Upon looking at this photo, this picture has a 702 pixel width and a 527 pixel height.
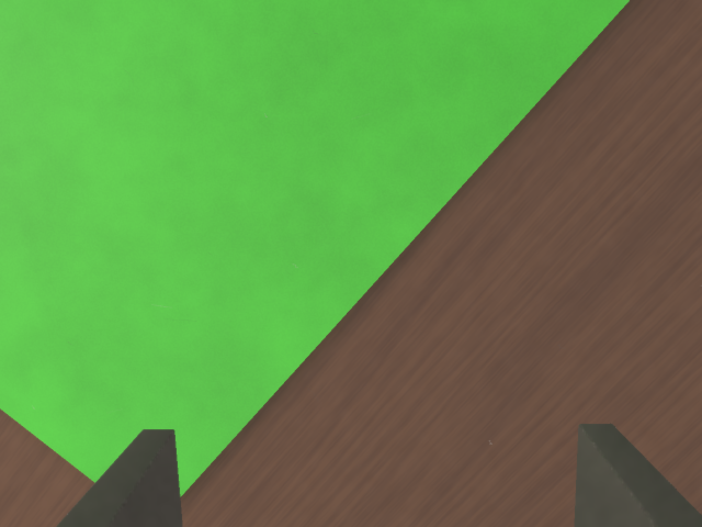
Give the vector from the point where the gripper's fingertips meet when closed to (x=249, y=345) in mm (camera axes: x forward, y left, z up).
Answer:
(156, 50, 7)

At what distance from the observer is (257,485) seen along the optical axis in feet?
0.97

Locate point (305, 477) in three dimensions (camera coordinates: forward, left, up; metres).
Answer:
(0.293, 0.021, -0.099)

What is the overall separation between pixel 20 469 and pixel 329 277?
0.18 m

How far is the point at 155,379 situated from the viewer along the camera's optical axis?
28.5 centimetres

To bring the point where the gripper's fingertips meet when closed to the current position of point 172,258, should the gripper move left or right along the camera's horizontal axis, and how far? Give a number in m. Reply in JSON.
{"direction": "left", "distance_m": 0.082}

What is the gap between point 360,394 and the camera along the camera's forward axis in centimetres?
28.3

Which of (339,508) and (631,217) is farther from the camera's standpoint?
(339,508)

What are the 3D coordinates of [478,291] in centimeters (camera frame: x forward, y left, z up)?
(26.9, -5.5, -1.2)

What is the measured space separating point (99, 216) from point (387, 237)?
12.4 cm

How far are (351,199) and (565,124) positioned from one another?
0.09 metres

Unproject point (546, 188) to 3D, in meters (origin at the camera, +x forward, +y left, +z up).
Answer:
(0.258, -0.080, 0.031)

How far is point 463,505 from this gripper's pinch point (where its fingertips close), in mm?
187

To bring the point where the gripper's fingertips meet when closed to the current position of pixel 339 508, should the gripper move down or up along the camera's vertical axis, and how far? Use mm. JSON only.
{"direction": "down", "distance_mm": 72}

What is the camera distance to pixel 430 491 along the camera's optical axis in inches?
11.43

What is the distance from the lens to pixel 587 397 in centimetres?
27.6

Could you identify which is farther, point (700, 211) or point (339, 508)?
point (339, 508)

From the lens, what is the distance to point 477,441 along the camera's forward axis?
0.930 feet

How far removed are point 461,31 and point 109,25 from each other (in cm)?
14.1

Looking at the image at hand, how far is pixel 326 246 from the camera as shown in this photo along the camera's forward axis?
267 millimetres

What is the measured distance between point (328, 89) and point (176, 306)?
0.11 metres

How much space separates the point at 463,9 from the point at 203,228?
0.451 ft

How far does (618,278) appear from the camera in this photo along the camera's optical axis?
10.38 inches

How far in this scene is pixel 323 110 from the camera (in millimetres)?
255
